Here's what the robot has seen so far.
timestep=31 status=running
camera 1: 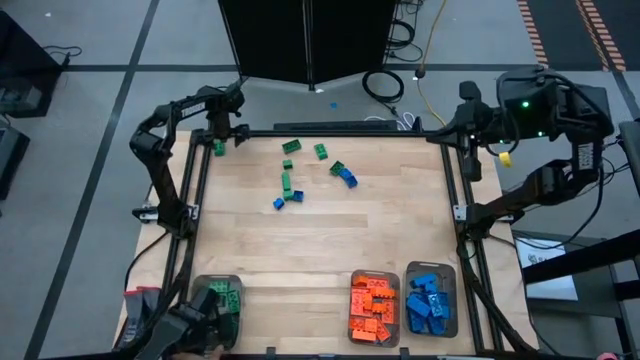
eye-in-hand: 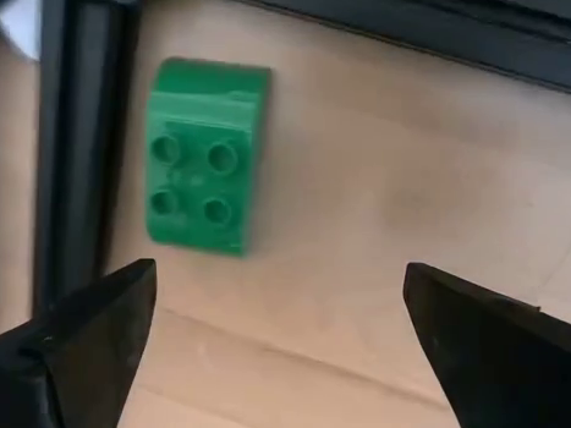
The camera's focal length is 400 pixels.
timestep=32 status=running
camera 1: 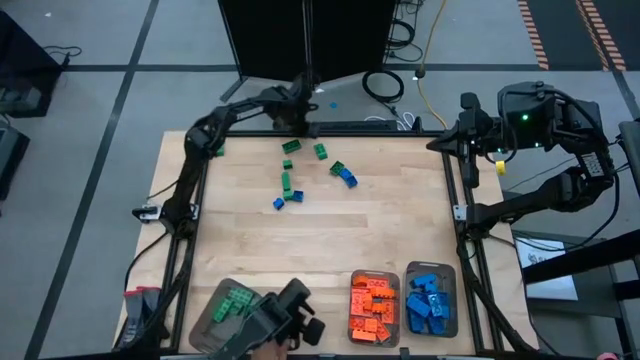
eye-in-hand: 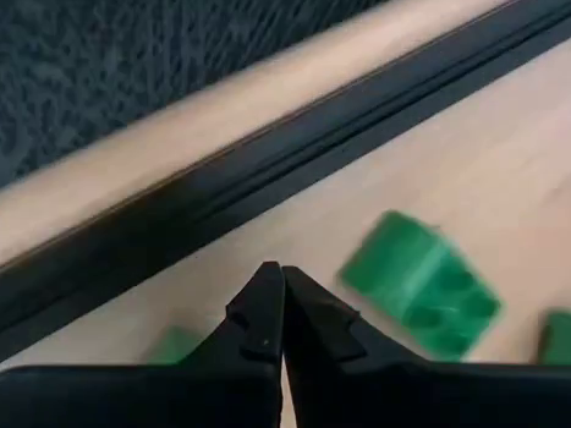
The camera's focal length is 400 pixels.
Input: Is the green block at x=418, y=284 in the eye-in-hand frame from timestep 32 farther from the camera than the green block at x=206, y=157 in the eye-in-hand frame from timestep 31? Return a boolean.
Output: true
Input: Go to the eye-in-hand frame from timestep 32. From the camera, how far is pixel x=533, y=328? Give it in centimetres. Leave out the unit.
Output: 19
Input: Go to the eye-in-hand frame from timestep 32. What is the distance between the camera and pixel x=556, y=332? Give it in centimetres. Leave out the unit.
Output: 18
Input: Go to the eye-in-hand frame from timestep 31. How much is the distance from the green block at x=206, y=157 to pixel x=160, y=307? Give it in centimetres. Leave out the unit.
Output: 8
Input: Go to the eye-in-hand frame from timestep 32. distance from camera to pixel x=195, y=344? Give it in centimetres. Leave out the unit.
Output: 13
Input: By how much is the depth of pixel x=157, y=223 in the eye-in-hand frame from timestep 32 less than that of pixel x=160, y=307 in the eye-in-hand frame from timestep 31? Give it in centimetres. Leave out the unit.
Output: 5
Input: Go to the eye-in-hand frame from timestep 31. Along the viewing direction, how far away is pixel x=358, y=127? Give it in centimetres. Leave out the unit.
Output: 13
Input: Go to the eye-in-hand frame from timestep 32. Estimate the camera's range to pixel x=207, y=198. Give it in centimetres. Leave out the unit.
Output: 11
